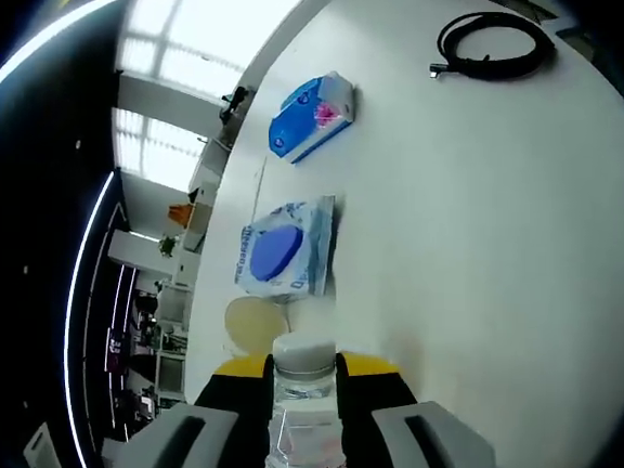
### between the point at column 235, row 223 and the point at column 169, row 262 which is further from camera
point at column 169, row 262

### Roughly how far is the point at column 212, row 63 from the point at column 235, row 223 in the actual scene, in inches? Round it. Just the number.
98

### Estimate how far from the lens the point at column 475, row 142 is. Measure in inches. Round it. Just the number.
5

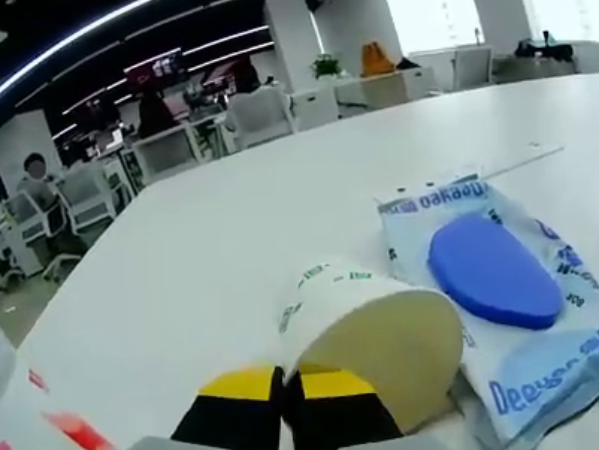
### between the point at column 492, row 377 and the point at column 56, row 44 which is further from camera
point at column 56, row 44

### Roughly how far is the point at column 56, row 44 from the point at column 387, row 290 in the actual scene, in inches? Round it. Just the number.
176

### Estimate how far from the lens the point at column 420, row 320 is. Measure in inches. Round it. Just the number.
4

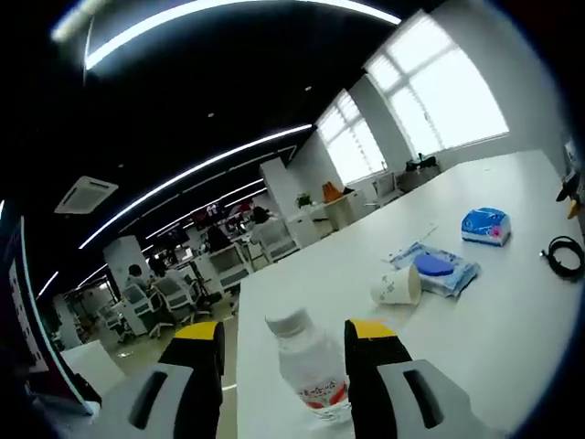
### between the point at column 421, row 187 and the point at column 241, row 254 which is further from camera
point at column 241, row 254

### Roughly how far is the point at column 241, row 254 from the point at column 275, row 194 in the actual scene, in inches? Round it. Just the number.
112

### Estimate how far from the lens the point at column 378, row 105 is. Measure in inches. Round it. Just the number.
95

